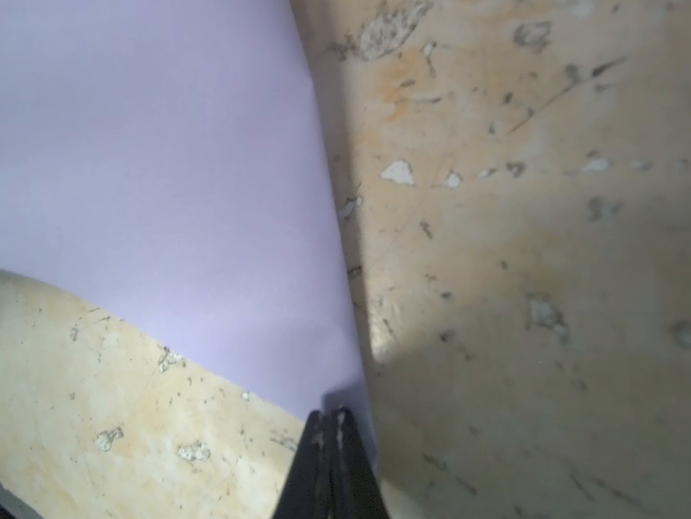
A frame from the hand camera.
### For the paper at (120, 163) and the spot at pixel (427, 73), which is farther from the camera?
paper at (120, 163)

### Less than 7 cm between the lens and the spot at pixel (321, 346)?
no

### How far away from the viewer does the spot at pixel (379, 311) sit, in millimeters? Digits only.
84

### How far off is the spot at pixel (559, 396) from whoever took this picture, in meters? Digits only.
0.073

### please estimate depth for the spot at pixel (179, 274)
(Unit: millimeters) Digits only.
103

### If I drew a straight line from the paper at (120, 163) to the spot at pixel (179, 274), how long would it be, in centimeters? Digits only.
3.8

